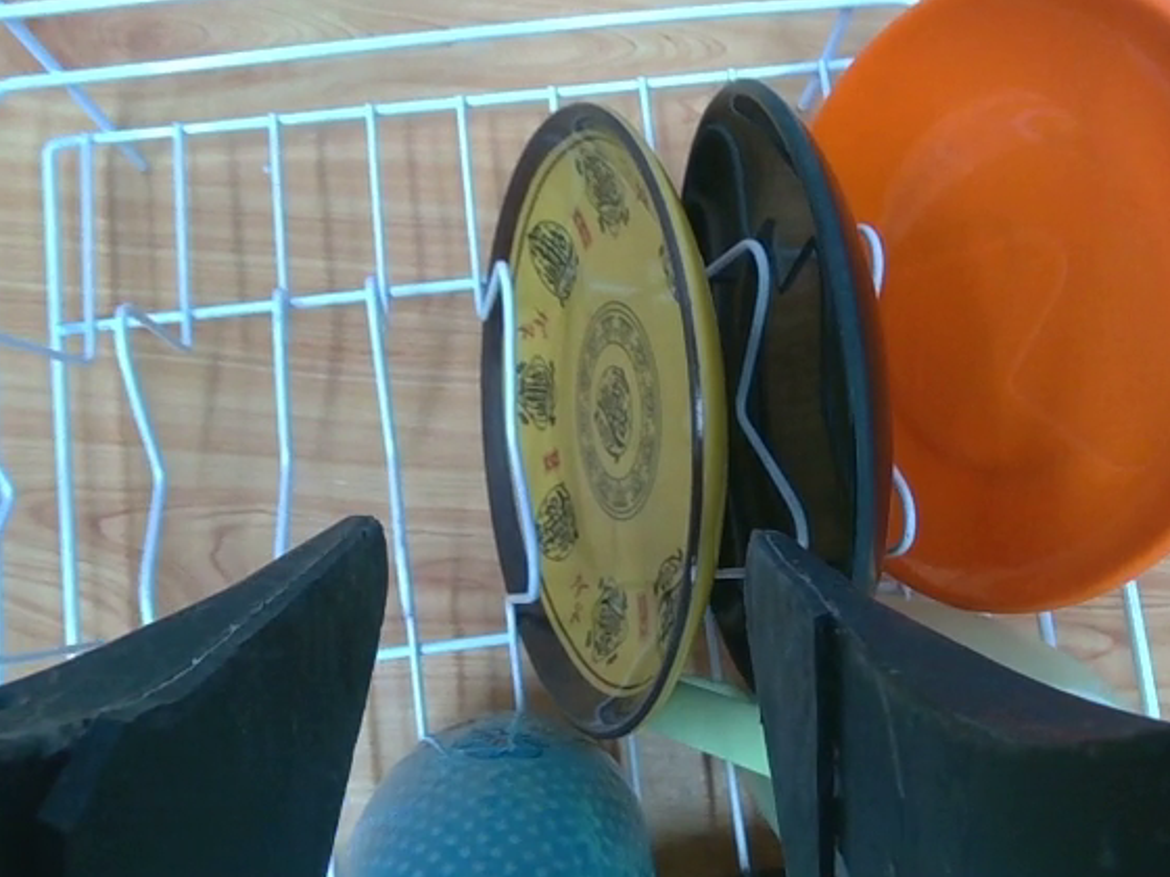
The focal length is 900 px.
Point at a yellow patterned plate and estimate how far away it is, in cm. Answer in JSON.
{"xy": [621, 406], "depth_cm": 20.8}
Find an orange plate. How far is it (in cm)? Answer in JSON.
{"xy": [1045, 134], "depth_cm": 20.0}
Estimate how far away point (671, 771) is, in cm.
28.9
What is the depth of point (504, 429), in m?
0.266
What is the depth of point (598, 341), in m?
0.217
